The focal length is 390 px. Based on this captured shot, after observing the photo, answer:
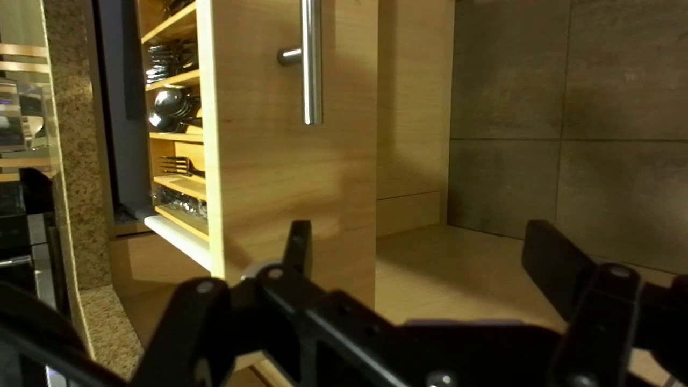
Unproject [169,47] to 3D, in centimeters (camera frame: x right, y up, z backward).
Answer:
(-21.9, 18.2, -48.7)

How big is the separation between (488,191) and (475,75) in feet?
0.965

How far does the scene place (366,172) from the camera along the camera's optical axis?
282 millimetres

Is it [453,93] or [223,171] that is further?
[453,93]

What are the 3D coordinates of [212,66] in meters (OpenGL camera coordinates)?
(-0.072, 0.069, -0.212)

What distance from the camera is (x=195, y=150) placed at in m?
0.498

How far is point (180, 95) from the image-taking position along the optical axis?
454 mm

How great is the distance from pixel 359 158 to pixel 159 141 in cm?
37.0

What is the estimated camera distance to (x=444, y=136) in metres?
0.985

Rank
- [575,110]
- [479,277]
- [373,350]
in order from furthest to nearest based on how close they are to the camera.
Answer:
[575,110], [479,277], [373,350]

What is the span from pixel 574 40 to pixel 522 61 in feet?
0.366

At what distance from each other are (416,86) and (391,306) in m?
0.542

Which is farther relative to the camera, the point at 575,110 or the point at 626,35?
the point at 575,110

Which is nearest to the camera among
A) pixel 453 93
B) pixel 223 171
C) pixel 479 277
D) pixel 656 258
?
pixel 223 171

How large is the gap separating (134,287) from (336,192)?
1.435ft

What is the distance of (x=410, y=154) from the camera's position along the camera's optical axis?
0.906 meters

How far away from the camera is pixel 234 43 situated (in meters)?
0.216

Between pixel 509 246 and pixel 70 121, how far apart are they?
0.758 meters

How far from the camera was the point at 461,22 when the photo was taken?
1009mm

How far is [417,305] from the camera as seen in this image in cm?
53.8

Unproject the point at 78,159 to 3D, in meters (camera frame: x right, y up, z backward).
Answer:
(-0.323, 0.042, -0.477)

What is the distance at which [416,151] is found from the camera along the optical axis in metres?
0.917

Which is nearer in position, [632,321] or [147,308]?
[632,321]
